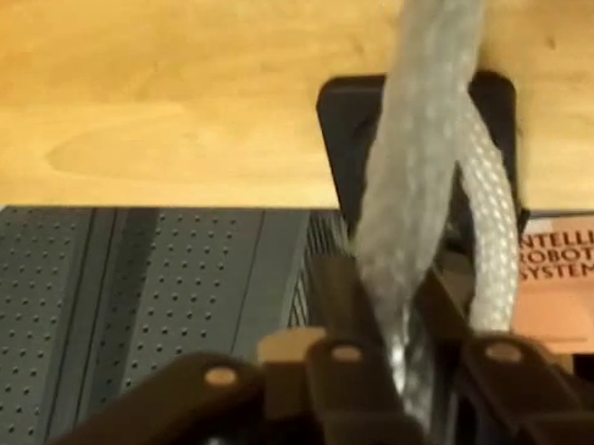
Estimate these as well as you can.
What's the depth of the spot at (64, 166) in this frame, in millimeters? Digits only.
434
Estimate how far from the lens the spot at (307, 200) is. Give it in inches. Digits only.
16.6
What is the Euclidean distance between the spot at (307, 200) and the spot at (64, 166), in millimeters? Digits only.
122
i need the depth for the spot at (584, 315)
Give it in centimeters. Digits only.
101.3
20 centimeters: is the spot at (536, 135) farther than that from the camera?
Yes
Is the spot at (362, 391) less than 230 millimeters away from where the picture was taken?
Yes
